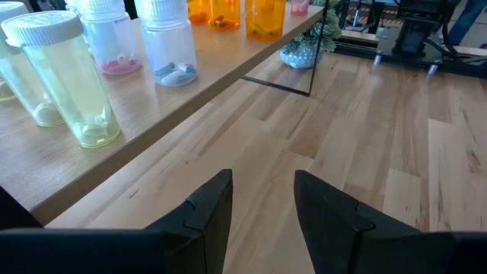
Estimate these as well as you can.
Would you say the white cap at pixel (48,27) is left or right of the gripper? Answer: left
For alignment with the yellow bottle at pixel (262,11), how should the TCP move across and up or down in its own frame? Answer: right 0.7 cm, up 9.2 cm
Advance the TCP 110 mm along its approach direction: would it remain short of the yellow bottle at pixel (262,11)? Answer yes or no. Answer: yes
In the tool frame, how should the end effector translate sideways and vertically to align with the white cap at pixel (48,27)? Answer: left 8.5 cm, up 6.3 cm
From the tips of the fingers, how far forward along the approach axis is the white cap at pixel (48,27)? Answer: around 0.5 cm
